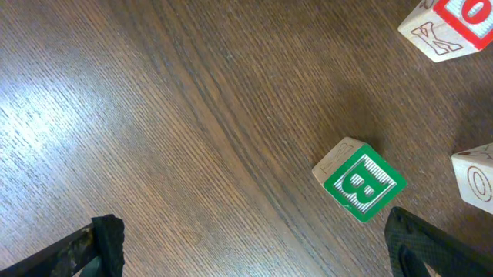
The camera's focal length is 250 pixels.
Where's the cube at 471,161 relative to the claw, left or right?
Right.
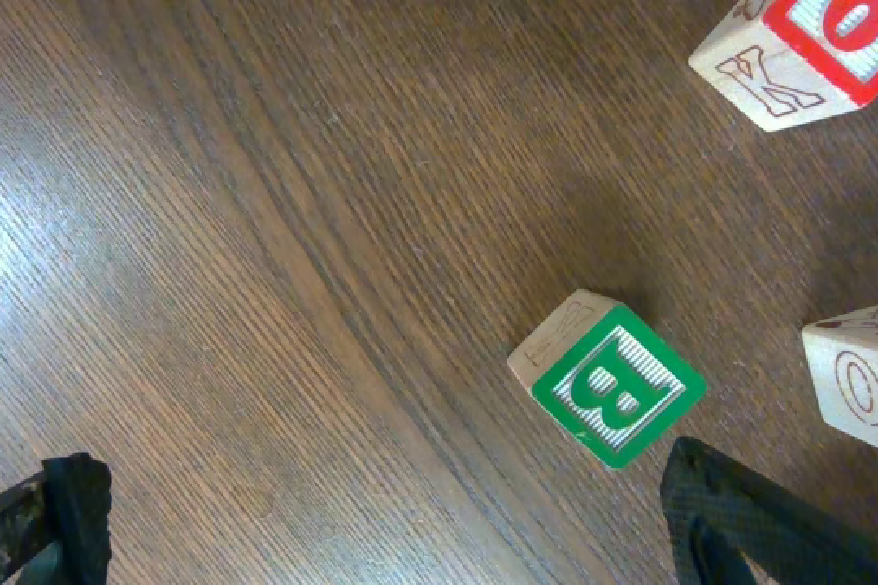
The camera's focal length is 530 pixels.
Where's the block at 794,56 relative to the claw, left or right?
Right.
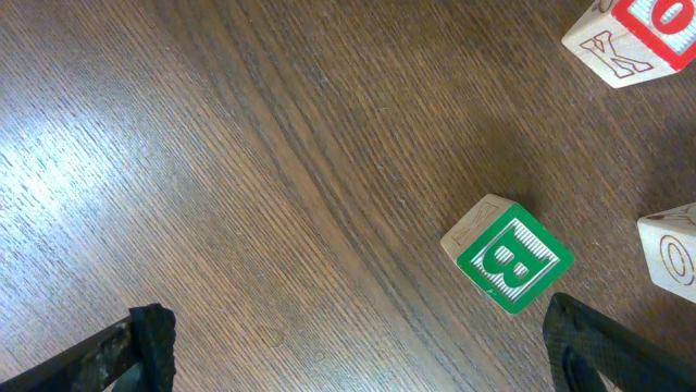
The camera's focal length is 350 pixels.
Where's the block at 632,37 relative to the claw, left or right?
Right.
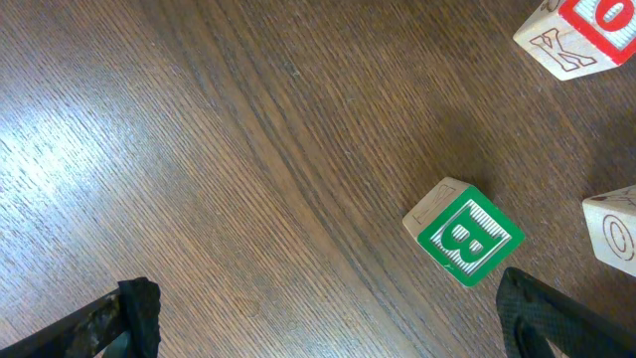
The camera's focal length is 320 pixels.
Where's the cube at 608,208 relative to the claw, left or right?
Right.
